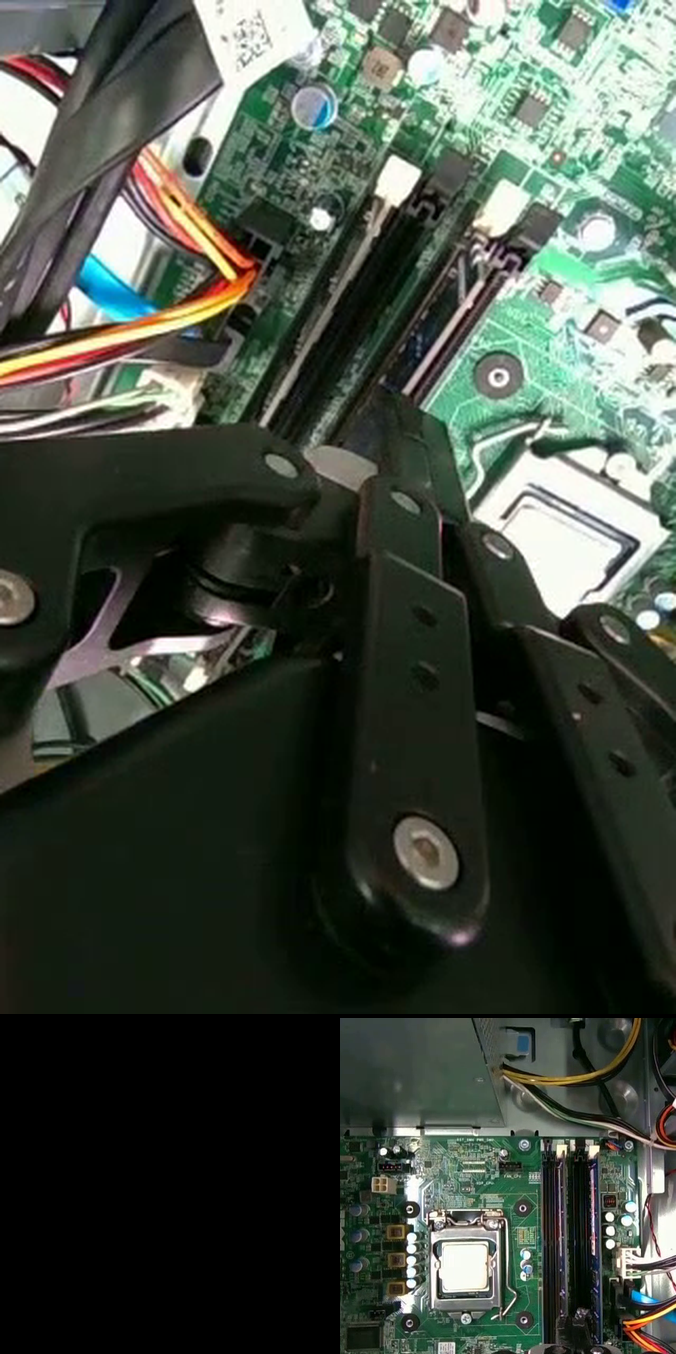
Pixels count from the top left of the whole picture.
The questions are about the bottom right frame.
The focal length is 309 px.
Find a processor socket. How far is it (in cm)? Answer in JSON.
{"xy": [464, 1266], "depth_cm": 20.0}
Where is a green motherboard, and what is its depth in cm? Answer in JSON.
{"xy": [472, 1174], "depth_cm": 20.9}
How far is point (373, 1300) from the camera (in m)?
0.201
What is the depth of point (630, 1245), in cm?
21.3
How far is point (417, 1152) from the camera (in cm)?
20.7
